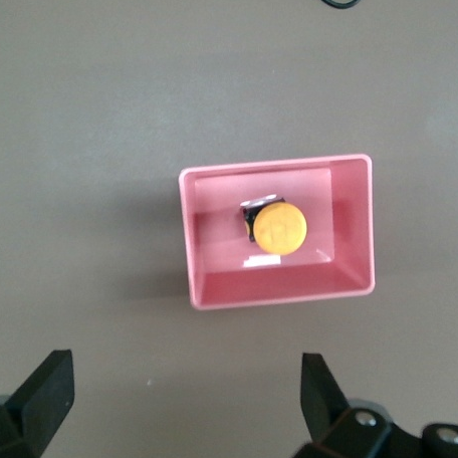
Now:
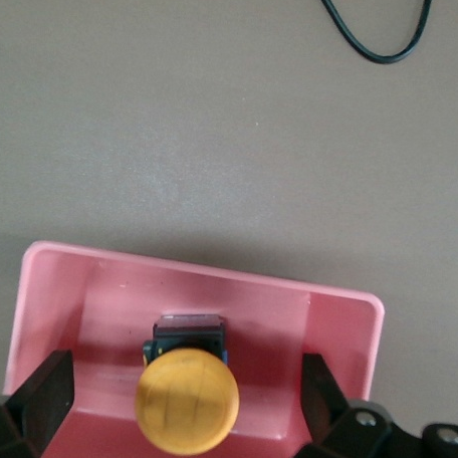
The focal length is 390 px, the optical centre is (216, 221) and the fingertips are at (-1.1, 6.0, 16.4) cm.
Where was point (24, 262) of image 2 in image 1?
[180, 182]
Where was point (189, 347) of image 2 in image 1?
[273, 203]
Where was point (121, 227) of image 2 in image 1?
[205, 158]
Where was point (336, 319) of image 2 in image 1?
[347, 177]
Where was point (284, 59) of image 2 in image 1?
[281, 23]
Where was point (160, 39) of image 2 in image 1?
[198, 32]
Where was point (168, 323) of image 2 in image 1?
[251, 205]
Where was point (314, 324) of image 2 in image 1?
[336, 186]
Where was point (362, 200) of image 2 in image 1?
[350, 103]
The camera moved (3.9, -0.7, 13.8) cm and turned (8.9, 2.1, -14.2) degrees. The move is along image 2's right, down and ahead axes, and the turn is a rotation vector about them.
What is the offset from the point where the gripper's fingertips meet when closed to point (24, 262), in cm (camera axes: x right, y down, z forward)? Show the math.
Match in image 1: (180, 182)
Lens distortion: small
Without the rotation = (180, 182) rotated by (-8.9, -2.1, 14.2) degrees = (169, 233)
Parallax in x = 169 - 24 = 145 px
Pixels from centre = 169 - 216 = -47 px
Depth = (focal length * move right - pixels from centre * move ahead) / parallax = (390 * 3.9 - (-47) * 13.8) / 145 = (1521 - (-648.6)) / 145 = 2169.6 / 145 = 15.0 cm
Right of the camera = (x - centre x) * depth / focal length = (24 - 216) * 15.0 / 390 = -7.4 cm
Down from the camera = (y - centre y) * depth / focal length = (262 - 221) * 15.0 / 390 = 1.6 cm
Offset = (right, down, depth) - fingertips = (-7.4, 1.6, 15.0) - (-1.1, 6.0, 16.4) = (-6.3, -4.4, -1.4) cm
Would the fingertips close on that exact spot? no
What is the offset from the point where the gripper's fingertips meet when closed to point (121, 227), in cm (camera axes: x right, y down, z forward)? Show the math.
Match in image 1: (205, 158)
Lens distortion: small
Without the rotation = (205, 158) rotated by (-8.9, -2.1, 14.2) degrees = (199, 216)
Parallax in x = 199 - 121 = 78 px
Pixels from centre = 199 - 216 = -17 px
Depth = (focal length * move right - pixels from centre * move ahead) / parallax = (390 * 3.9 - (-17) * 13.8) / 78 = (1521 - (-234.6)) / 78 = 1755.6 / 78 = 22.5 cm
Right of the camera = (x - centre x) * depth / focal length = (121 - 216) * 22.5 / 390 = -5.5 cm
Down from the camera = (y - centre y) * depth / focal length = (227 - 221) * 22.5 / 390 = 0.3 cm
Offset = (right, down, depth) - fingertips = (-5.5, 0.3, 22.5) - (-1.1, 6.0, 16.4) = (-4.4, -5.7, 6.1) cm
Would the fingertips close on that exact spot? no
